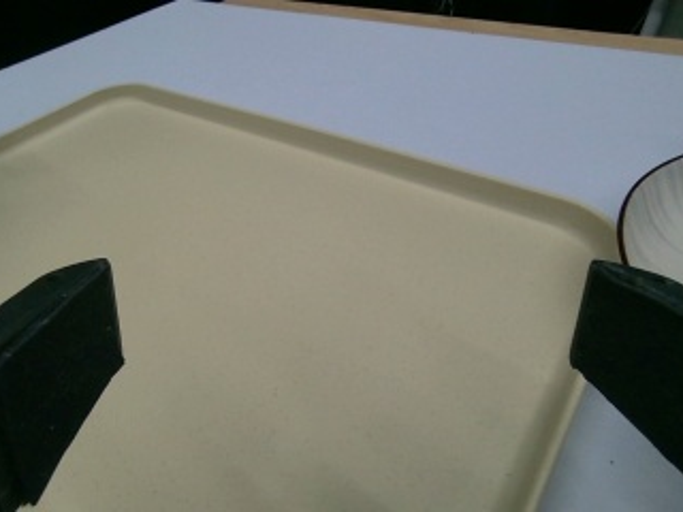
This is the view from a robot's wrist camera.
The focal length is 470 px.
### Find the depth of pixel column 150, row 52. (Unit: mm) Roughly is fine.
~446 mm

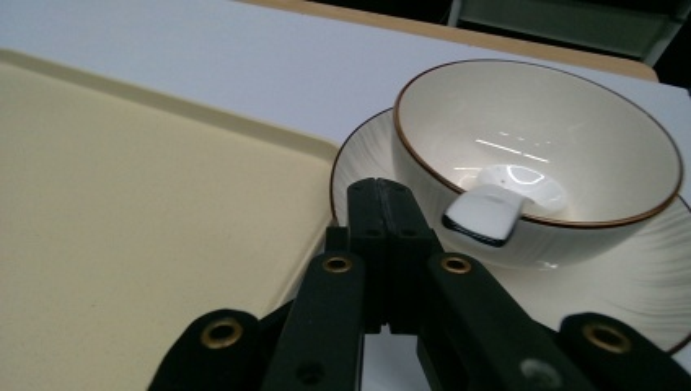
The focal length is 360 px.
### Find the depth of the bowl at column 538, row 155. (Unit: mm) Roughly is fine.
~190 mm

